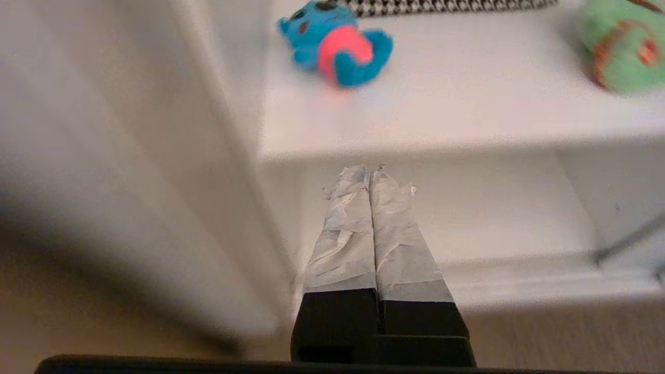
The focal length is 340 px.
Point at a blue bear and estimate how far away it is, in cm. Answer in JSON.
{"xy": [347, 52], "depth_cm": 48.0}
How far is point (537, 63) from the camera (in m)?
0.529
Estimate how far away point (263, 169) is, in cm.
45.6
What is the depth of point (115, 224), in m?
0.328
